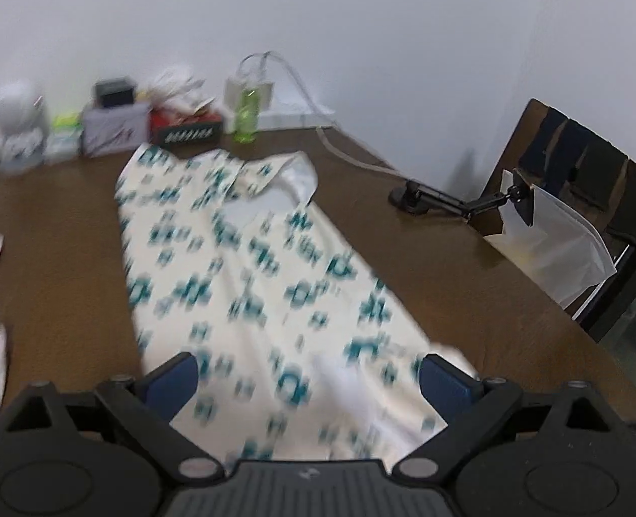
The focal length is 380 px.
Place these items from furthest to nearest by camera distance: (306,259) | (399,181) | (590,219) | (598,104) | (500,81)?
1. (500,81)
2. (598,104)
3. (590,219)
4. (399,181)
5. (306,259)

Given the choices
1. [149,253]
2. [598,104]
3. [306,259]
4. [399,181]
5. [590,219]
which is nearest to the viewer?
[149,253]

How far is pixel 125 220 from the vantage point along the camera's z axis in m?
0.333

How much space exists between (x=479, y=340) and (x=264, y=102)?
487 mm

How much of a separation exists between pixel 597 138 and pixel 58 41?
1020mm

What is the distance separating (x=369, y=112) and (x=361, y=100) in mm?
42

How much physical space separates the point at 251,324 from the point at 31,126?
0.430 meters

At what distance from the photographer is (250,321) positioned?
0.276 metres

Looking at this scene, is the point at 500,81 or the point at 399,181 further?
the point at 500,81

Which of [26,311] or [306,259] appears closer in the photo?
[26,311]

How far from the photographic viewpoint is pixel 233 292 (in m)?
0.294

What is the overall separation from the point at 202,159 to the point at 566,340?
467 mm

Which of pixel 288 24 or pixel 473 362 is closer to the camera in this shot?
pixel 473 362

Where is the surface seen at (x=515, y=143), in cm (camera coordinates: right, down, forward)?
(46.5, -27.2, 75.6)

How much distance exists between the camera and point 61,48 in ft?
1.223

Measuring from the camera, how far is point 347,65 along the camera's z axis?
65.8 cm

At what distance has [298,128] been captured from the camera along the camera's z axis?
0.626 metres

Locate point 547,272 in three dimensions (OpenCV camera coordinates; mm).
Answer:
(426, 25, 596)

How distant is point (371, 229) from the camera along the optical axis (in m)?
0.415

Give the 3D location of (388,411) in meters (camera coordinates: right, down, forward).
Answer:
(0.047, 0.103, 0.231)

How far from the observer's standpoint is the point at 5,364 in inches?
7.10

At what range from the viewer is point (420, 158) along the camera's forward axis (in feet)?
3.107

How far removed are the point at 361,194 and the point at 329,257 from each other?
0.149 meters
